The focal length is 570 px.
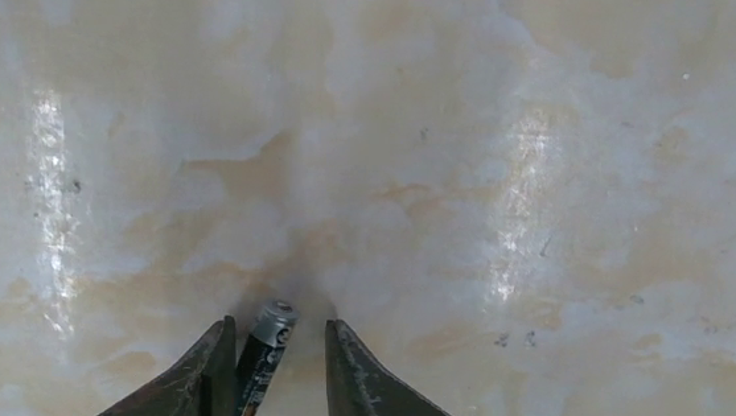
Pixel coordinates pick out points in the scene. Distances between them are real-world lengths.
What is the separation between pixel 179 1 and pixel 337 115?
4.4cm

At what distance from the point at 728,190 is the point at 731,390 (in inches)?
2.19

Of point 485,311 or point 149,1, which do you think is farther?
point 485,311

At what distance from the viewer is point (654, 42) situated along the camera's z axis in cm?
14.0

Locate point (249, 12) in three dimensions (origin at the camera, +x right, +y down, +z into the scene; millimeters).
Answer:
(-27, -44, 130)

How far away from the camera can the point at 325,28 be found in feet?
0.43

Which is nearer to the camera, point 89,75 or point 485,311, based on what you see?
point 89,75

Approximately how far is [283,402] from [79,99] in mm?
94

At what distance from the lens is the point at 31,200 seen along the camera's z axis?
134mm

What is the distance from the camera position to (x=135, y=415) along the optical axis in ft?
0.26

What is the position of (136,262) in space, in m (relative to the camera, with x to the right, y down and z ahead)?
(-0.059, 0.014, 0.140)

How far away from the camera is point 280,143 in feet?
0.45

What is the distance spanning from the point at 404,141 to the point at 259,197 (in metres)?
0.04

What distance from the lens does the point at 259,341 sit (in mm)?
141

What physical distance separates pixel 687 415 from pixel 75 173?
17.4 cm

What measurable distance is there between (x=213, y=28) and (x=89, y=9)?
1.13 inches

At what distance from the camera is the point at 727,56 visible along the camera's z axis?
14.2 centimetres

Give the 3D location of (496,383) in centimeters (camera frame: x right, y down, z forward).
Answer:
(3.4, 4.8, 15.6)

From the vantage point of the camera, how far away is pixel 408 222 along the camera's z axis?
0.14m

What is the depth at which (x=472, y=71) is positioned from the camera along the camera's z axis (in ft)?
0.45
